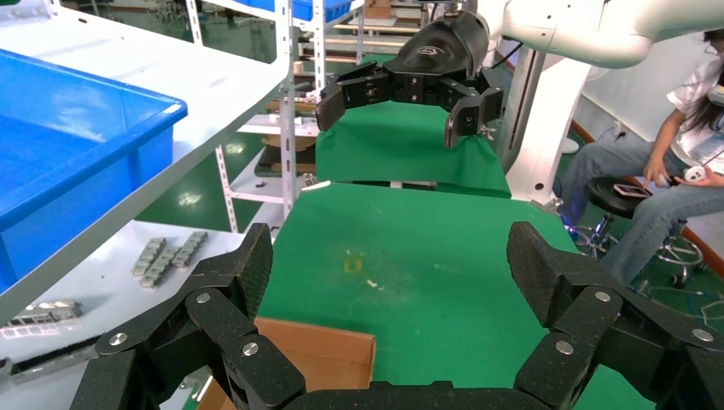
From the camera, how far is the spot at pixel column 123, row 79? 22.3 in
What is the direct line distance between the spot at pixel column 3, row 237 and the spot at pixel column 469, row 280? 23.6 in
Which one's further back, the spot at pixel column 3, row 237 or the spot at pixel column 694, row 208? The spot at pixel column 694, row 208
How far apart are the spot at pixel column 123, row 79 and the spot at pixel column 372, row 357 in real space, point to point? 21.8 in
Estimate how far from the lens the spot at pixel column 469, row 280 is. 25.7 in
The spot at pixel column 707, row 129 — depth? 60.6 in
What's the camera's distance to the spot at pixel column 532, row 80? 64.6 in
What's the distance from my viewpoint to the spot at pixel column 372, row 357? 19.1 in
